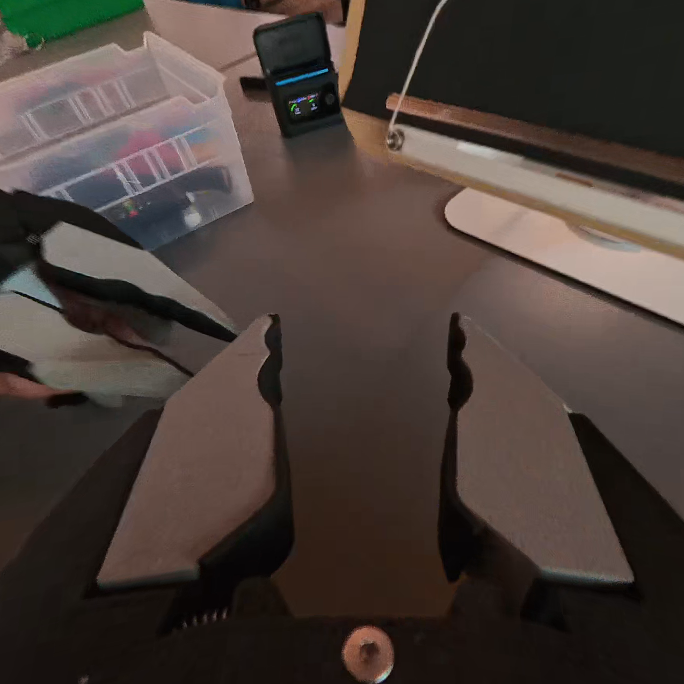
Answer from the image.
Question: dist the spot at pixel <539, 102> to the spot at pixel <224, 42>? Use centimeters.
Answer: 73.3 cm

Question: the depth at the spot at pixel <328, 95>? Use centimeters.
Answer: 46.1 cm

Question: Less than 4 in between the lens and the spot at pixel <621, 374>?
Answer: no

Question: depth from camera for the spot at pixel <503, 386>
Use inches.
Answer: 3.8 in

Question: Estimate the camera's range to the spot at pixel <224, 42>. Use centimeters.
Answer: 75.8 cm

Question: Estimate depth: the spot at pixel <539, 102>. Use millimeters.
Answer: 203 mm

